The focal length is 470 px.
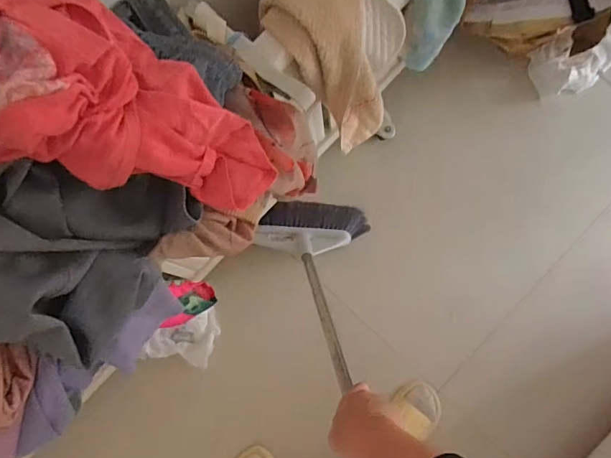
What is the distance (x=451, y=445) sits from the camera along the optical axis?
0.95 meters

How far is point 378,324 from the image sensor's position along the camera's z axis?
1059mm

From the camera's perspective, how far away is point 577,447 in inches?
36.59

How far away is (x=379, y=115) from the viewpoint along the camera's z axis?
801 millimetres

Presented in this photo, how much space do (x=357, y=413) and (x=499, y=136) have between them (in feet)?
2.74

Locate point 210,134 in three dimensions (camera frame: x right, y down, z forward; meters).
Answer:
(-0.101, -0.097, 0.503)

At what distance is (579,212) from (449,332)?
0.40 m

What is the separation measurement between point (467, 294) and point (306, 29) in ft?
2.34

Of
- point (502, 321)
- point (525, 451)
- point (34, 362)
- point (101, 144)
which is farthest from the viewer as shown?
point (502, 321)

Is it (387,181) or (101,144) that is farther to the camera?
(387,181)

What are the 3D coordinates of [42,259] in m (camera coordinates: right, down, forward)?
(-0.260, 0.031, 0.456)

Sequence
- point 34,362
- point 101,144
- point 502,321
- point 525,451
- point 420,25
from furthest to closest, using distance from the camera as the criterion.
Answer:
point 502,321
point 525,451
point 420,25
point 34,362
point 101,144

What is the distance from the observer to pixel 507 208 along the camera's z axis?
109.2cm

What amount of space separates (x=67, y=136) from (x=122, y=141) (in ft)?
0.15

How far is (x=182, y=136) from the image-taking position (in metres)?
0.48

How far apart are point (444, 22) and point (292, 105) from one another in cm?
38.8

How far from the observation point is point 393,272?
1.08 metres

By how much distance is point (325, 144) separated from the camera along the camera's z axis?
39.87 inches

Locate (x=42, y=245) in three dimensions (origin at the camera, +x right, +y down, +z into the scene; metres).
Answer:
(-0.261, 0.017, 0.461)

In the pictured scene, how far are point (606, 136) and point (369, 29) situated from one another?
2.363 feet

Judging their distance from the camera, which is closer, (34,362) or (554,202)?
(34,362)

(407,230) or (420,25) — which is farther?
(407,230)

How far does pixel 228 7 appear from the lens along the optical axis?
0.72 m
